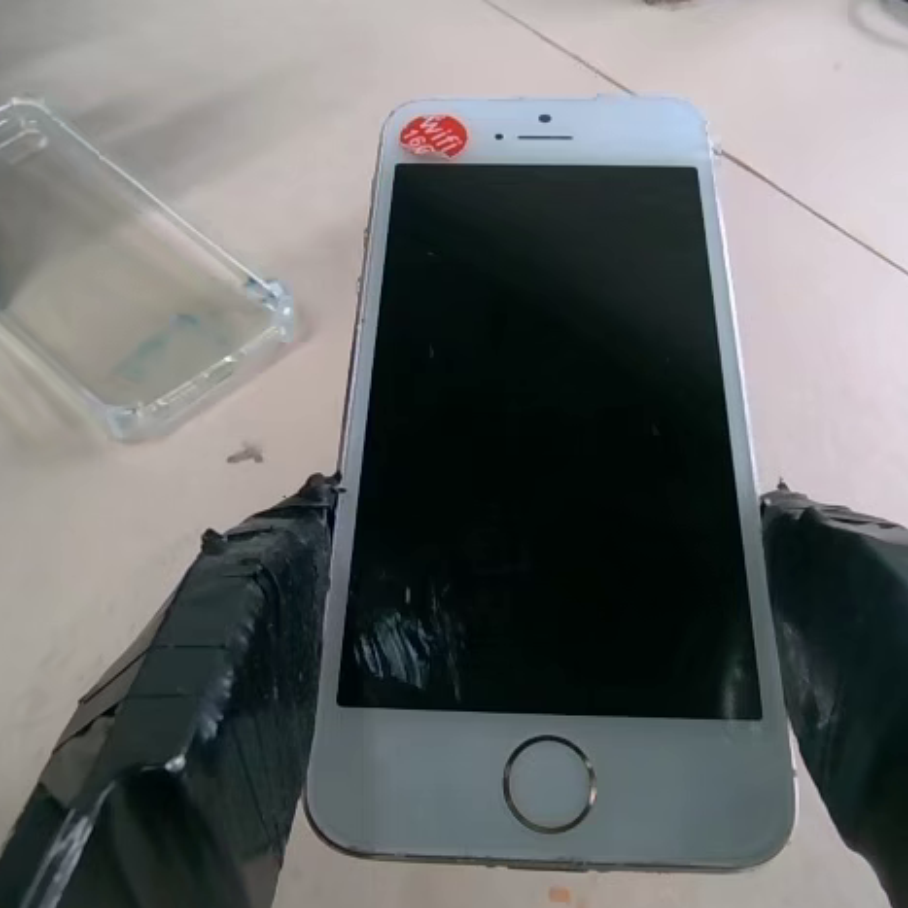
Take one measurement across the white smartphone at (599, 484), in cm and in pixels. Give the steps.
True span ≈ 5.4 cm
Edge pixels: (341, 484), (755, 484)
Span in pixels = 755 - 341 = 414 px
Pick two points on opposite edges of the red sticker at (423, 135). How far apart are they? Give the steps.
True span ≈ 1.1 cm
Edge pixels: (399, 135), (467, 135)
Span in pixels = 467 - 399 = 68 px
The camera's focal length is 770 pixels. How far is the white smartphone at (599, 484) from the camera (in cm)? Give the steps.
Depth = focal length * true span / span in pixels = 770 * 5.4 / 414 = 10.0 cm
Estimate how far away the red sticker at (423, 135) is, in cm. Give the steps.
Depth = focal length * true span / span in pixels = 770 * 1.1 / 68 = 12.5 cm
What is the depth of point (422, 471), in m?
0.103
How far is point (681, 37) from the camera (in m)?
0.306
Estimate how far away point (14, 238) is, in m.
0.222
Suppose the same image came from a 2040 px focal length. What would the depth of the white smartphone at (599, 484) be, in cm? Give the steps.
Depth = focal length * true span / span in pixels = 2040 * 5.4 / 414 = 26.6 cm
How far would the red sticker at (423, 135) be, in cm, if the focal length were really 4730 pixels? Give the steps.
Depth = focal length * true span / span in pixels = 4730 * 1.1 / 68 = 76.5 cm
